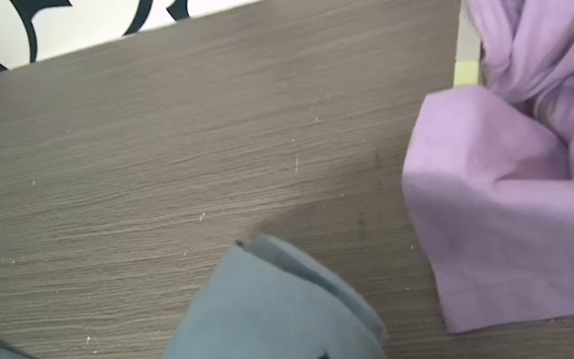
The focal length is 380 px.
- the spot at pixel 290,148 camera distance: 300 millimeters.
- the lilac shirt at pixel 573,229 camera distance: 136 millimeters.
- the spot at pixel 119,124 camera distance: 401 millimeters.
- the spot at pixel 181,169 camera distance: 341 millimeters.
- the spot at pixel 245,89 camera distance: 348 millimeters.
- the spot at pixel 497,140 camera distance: 155 millimeters.
